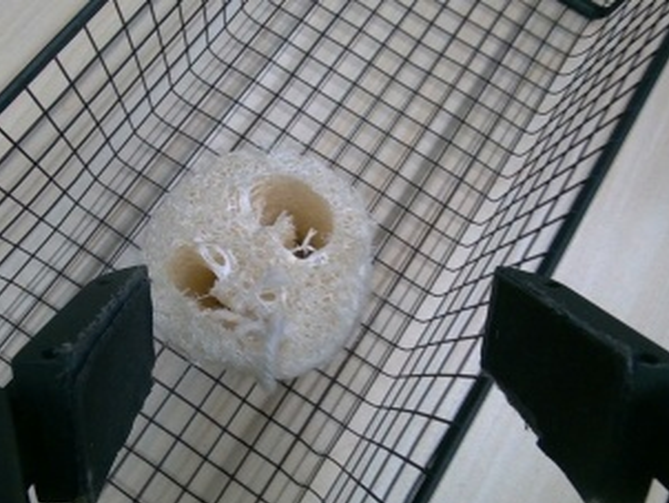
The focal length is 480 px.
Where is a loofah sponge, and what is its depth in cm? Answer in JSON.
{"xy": [262, 227], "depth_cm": 12.3}
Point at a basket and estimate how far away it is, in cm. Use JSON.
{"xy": [464, 103], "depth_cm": 22.6}
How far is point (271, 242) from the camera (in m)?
0.121
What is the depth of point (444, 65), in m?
0.229
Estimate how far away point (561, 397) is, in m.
0.077
